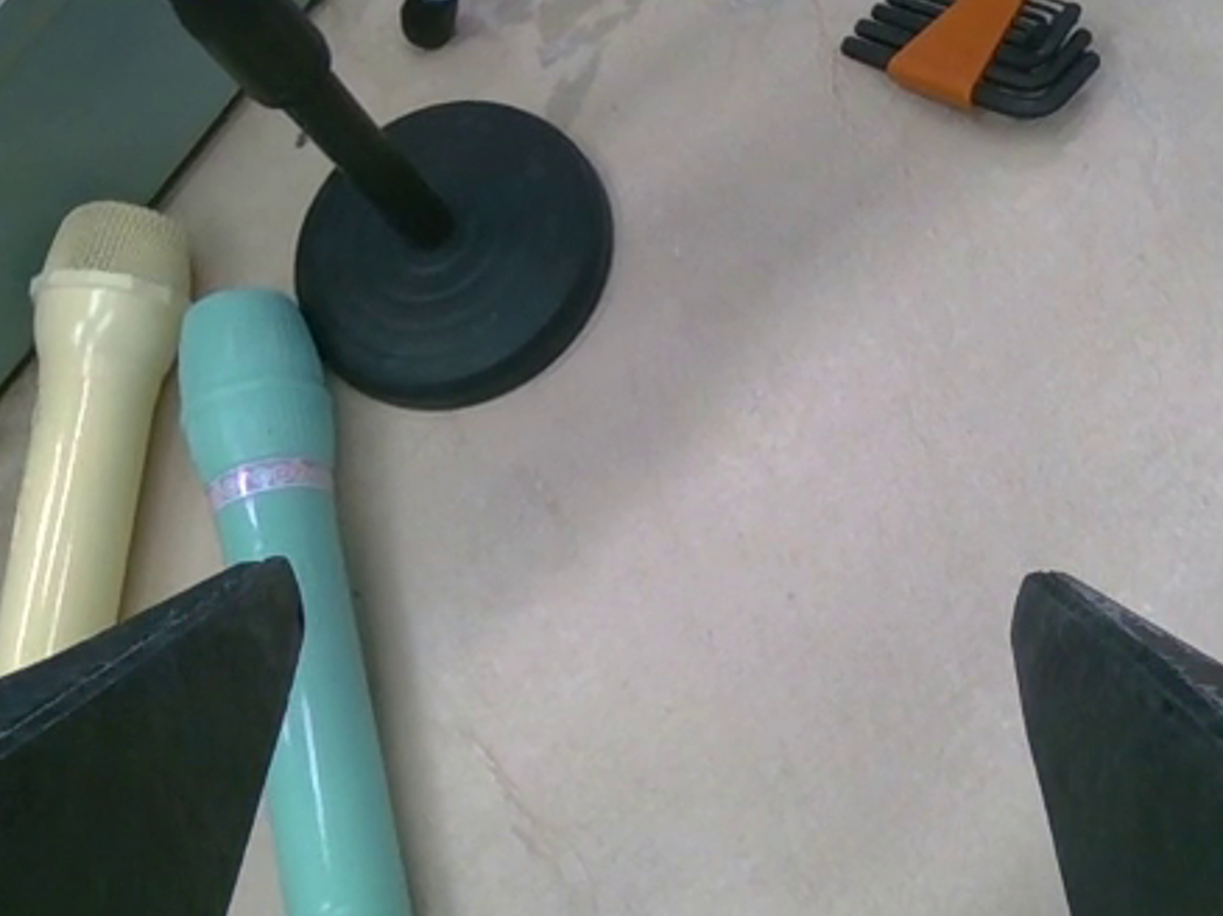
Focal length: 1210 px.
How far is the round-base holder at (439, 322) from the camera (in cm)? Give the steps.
Real size ≈ 10.9 cm
Opposite edges: (334, 373), (575, 144)
Size in the image = √((575 − 334)² + (373 − 144)²) = 332 px
Depth = focal length × real size ÷ size in the image = 1210 × 10.9 ÷ 332 = 39.7 cm
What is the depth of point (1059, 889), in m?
0.308
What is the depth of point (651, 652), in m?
0.351
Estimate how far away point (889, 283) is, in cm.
37.6
